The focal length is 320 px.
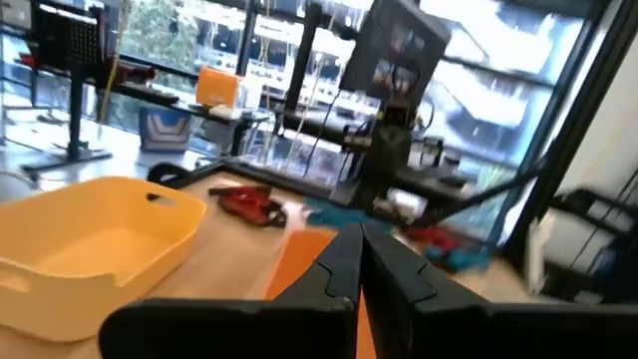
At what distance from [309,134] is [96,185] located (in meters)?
0.796

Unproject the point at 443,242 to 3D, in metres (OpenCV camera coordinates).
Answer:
(0.254, 0.126, 0.675)

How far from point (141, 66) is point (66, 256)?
7.878 feet

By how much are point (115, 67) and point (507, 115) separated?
2896mm

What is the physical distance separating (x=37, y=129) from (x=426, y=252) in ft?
12.468

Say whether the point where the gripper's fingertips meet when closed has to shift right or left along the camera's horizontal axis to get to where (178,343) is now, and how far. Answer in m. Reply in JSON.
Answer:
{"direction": "left", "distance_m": 0.026}

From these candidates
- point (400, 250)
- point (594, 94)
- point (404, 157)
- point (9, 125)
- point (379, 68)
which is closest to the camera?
point (400, 250)

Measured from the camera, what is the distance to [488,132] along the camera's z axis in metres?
2.694

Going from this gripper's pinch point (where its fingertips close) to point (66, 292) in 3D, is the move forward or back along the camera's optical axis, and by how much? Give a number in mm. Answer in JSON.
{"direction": "forward", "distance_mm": 135}

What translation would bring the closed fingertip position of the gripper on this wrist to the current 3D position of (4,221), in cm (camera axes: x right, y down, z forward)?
(-30.7, 1.8, 18.9)

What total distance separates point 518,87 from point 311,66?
6.944ft

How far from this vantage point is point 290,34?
9.886 feet

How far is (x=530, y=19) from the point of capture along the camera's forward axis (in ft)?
7.523

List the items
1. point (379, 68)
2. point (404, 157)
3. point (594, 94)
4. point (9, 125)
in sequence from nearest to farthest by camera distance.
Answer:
point (404, 157)
point (594, 94)
point (379, 68)
point (9, 125)

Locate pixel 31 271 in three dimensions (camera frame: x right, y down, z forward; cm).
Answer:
(-21.2, 6.5, 23.3)

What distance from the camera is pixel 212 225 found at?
530 mm

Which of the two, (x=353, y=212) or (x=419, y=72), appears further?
(x=419, y=72)

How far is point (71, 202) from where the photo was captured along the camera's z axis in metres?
0.367

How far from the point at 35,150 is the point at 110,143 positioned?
26.39 inches

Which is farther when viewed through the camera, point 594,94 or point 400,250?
point 594,94

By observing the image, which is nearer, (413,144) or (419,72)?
(413,144)

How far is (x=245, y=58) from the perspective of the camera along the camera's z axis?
3.123 metres

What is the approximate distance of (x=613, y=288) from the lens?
0.714 meters

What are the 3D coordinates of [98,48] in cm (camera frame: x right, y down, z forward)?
(-137.7, -82.6, 196.4)

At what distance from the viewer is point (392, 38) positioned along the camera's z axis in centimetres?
105.9

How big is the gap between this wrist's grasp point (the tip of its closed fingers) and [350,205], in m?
0.658

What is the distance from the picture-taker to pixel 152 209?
43.1 centimetres
